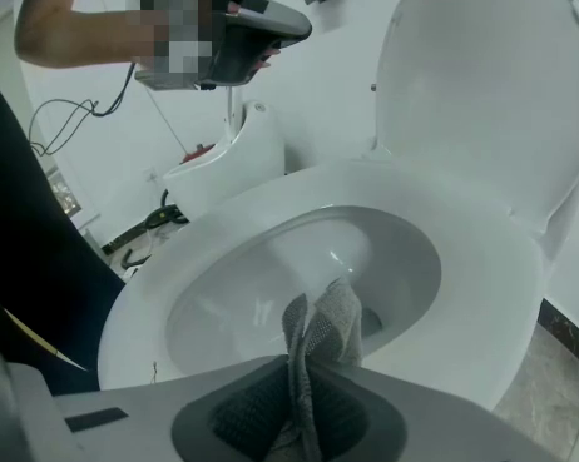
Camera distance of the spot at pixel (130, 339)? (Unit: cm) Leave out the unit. 14
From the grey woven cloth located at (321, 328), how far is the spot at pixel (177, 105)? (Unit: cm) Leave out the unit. 188
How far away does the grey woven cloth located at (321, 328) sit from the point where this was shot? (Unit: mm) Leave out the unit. 84
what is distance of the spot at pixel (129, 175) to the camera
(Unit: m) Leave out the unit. 1.39
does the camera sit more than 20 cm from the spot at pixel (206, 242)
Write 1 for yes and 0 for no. 1
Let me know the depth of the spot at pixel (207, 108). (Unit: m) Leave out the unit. 1.41
